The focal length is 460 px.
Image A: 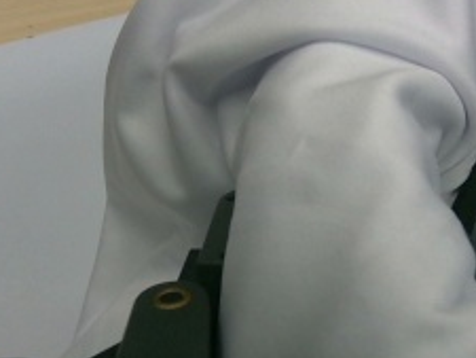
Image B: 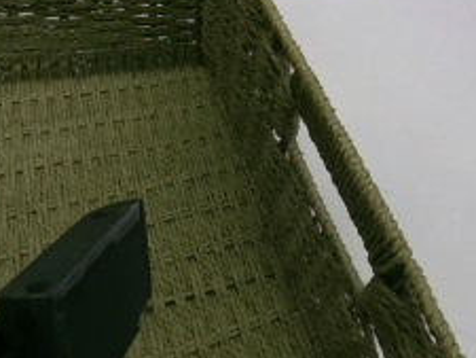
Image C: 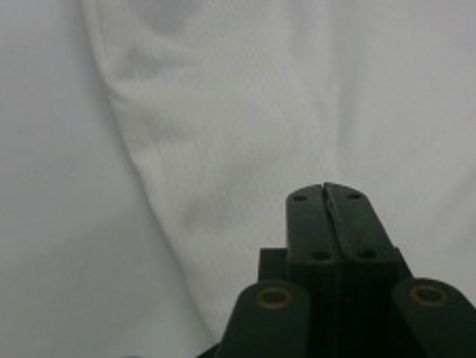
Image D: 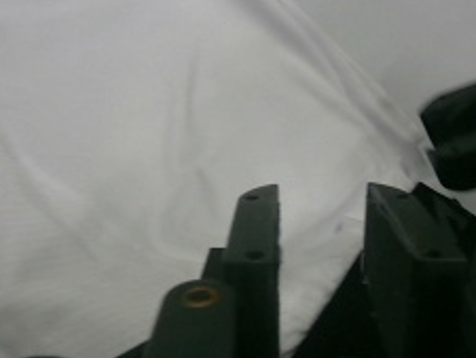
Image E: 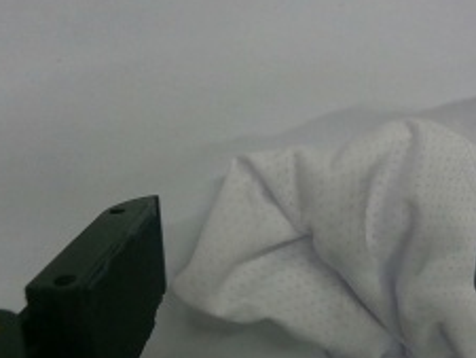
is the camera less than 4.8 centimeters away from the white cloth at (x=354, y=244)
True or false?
False
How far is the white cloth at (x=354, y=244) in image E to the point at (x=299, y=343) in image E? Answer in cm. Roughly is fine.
roughly 4 centimeters
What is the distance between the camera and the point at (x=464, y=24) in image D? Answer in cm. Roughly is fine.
Around 31 centimeters.
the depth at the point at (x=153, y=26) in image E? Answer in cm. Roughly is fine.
The camera is 14 centimeters from the point at (x=153, y=26) in image E.
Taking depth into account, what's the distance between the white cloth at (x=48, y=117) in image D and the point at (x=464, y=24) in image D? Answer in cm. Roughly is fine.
roughly 28 centimeters
